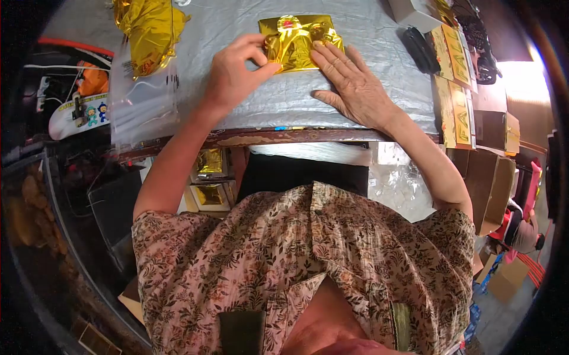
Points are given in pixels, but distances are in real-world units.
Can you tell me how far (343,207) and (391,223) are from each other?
10.0cm

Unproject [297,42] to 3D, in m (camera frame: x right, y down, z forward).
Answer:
(0.030, -0.238, 0.258)

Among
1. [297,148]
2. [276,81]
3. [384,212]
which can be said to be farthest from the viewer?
[297,148]

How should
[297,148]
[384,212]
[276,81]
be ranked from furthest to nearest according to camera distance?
[297,148], [384,212], [276,81]

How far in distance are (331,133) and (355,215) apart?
139 mm

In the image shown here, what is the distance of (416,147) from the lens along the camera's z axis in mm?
228

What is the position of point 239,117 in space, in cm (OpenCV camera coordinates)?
(-6.8, -10.0, 29.0)

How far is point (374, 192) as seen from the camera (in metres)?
1.083

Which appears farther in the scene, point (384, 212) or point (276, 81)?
point (384, 212)

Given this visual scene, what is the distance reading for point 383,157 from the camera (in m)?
0.853

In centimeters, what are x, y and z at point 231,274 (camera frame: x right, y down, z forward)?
(-5.7, 11.4, 18.6)

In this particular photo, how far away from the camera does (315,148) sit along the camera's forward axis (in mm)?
473

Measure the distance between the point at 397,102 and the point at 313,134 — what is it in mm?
186

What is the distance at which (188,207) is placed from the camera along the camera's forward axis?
85.7cm

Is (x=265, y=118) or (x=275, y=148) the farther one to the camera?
(x=275, y=148)

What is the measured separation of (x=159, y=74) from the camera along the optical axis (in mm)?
272

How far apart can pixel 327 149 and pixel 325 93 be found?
220mm

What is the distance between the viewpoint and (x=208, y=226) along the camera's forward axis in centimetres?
31.9

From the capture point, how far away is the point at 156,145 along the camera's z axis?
30.5cm

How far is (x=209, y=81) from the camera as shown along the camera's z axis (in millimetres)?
224

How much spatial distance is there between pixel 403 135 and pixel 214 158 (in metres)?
0.769

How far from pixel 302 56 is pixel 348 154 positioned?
0.933ft
